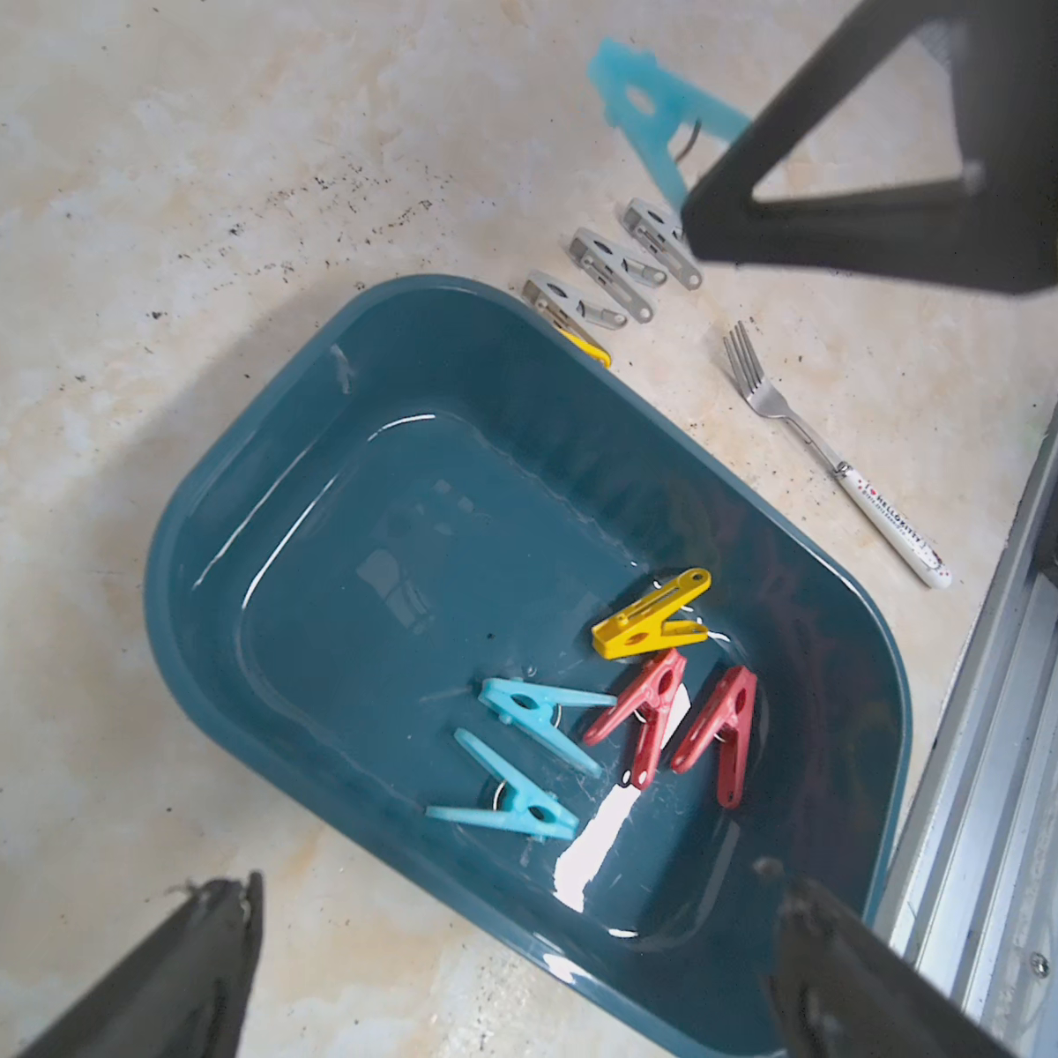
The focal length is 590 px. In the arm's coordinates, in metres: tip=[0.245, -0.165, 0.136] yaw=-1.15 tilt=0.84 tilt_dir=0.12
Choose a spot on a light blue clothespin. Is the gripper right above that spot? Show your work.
Light blue clothespin: pixel (527, 813)
Spot straight below the gripper: (417, 848)
Gap right in the picture ≈ 0.051 m
Gap up in the picture ≈ 0.002 m
Picture right, in the arm's axes = (cos(yaw), sin(yaw)) = (cos(-1.15), sin(-1.15)) = (0.408, -0.913)
Picture up, in the arm's axes = (-sin(yaw), cos(yaw)) = (0.913, 0.408)
Move = gap right · picture right + gap up · picture up = 0.051 · (0.408, -0.913) + 0.002 · (0.913, 0.408) = (0.023, -0.046) m
Target = tip + move = (0.245, -0.165) + (0.023, -0.046) = (0.268, -0.211) m
Distance to move = √(0.023² + (-0.046)²) = 0.051 m
Lined up (within 0.02 m)? 0.051 ≥ 0.02, so no
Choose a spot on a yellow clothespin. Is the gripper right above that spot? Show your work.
Yellow clothespin: pixel (639, 629)
Spot straight below the gripper: (417, 848)
Gap right in the picture ≈ 0.101 m
Gap up in the picture ≈ 0.067 m
Picture right, in the arm's axes = (cos(yaw), sin(yaw)) = (cos(-1.15), sin(-1.15)) = (0.408, -0.913)
Picture up, in the arm's axes = (-sin(yaw), cos(yaw)) = (0.913, 0.408)
Move = gap right · picture right + gap up · picture up = 0.101 · (0.408, -0.913) + 0.067 · (0.913, 0.408) = (0.102, -0.065) m
Target = tip + move = (0.245, -0.165) + (0.102, -0.065) = (0.347, -0.230) m
Distance to move = √(0.102² + (-0.065)²) = 0.121 m
Lined up (within 0.02 m)? 0.121 ≥ 0.02, so no
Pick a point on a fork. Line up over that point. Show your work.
Fork: pixel (756, 387)
Spot straight below the gripper: (417, 848)
Gap right in the picture ≈ 0.195 m
Gap up in the picture ≈ 0.200 m
Picture right, in the arm's axes = (cos(yaw), sin(yaw)) = (cos(-1.15), sin(-1.15)) = (0.408, -0.913)
Picture up, in the arm's axes = (-sin(yaw), cos(yaw)) = (0.913, 0.408)
Move = gap right · picture right + gap up · picture up = 0.195 · (0.408, -0.913) + 0.200 · (0.913, 0.408) = (0.262, -0.096) m
Target = tip + move = (0.245, -0.165) + (0.262, -0.096) = (0.507, -0.261) m
Distance to move = √(0.262² + (-0.096)²) = 0.279 m
Lined up to begin with (within 0.02 m)? 0.279 ≥ 0.02, so no
